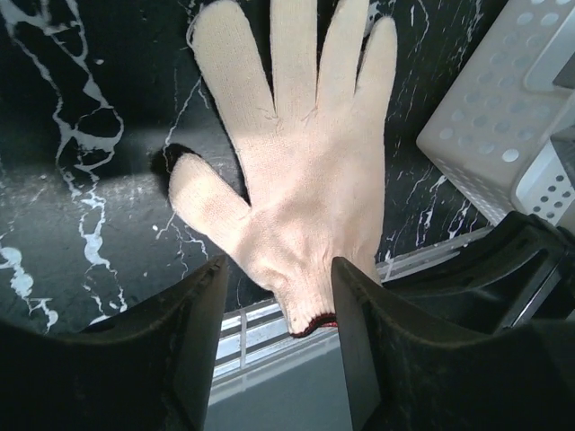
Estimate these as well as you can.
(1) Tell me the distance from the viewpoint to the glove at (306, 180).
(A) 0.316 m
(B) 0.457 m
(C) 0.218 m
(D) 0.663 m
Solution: (C) 0.218 m
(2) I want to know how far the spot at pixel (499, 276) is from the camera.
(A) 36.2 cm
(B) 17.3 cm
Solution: (B) 17.3 cm
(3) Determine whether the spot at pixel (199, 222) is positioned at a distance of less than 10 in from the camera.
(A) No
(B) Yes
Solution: (B) Yes
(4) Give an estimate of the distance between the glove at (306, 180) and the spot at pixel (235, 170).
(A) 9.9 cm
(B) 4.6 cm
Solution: (B) 4.6 cm
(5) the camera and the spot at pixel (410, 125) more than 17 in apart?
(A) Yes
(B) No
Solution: (B) No
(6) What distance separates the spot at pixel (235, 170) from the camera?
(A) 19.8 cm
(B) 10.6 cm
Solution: (A) 19.8 cm
